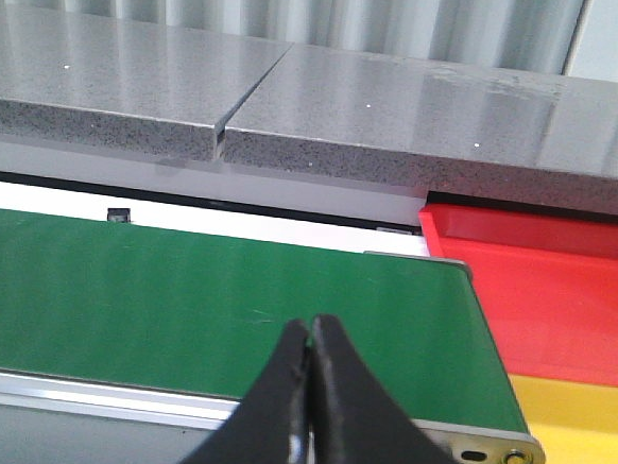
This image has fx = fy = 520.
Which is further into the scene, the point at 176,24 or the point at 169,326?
the point at 176,24
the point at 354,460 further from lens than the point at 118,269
nope
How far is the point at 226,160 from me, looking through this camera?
roughly 54.2 cm
